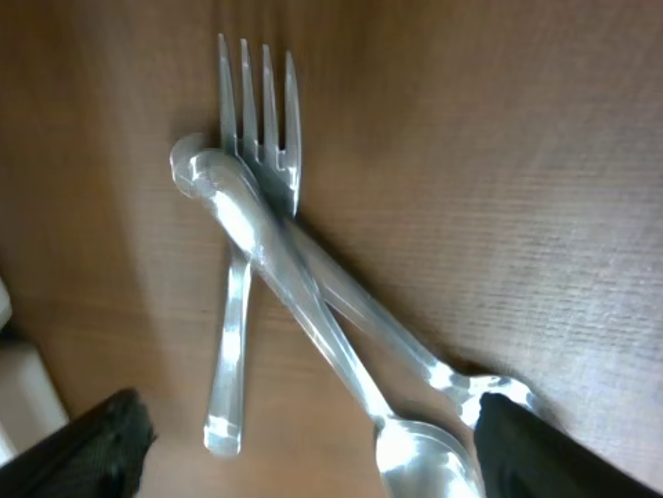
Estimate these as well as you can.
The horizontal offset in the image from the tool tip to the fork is 1.1 centimetres to the left.
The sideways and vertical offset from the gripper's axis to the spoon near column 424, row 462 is 4.7 centimetres to the right and 8.5 centimetres down.
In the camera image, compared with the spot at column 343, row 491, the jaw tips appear higher.
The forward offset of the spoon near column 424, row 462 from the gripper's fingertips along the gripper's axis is 5.8 centimetres.
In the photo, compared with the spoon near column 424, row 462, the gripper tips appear higher.
